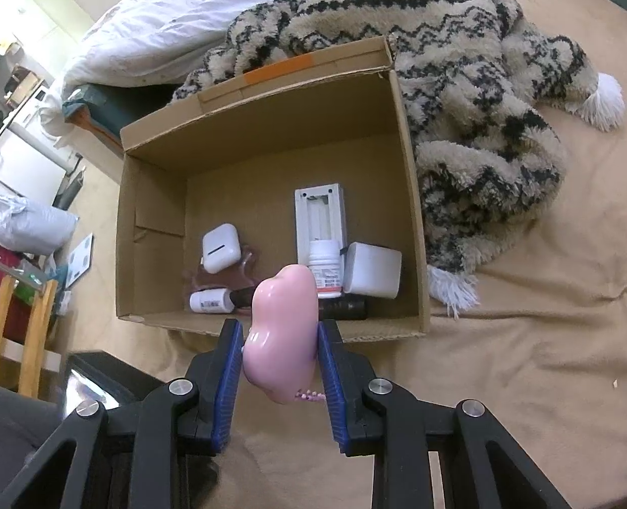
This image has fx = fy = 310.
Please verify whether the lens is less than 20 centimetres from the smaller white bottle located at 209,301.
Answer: no
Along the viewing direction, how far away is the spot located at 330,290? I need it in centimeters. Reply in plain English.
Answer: Its depth is about 25.3 centimetres.
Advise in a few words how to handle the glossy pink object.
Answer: grip its sides gently but firmly
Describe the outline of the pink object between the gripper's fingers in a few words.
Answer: rounded, lobed and cloud-like
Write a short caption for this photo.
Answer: Gripper holding a pink object by an open box
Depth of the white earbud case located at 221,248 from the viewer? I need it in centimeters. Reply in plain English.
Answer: The camera is 31.0 centimetres from the white earbud case located at 221,248.
